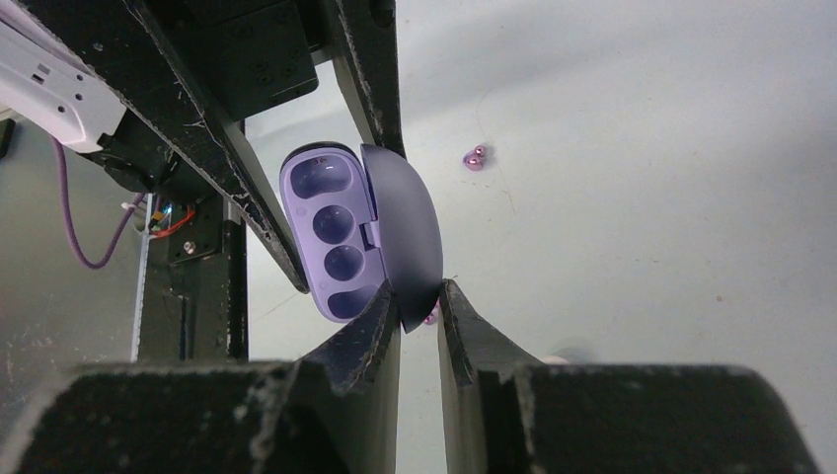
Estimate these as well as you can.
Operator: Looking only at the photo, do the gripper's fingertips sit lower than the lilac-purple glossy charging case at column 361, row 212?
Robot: yes
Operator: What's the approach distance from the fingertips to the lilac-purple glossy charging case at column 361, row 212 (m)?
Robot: 0.011
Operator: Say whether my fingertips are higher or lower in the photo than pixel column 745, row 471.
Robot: higher
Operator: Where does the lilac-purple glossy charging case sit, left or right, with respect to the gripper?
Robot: left
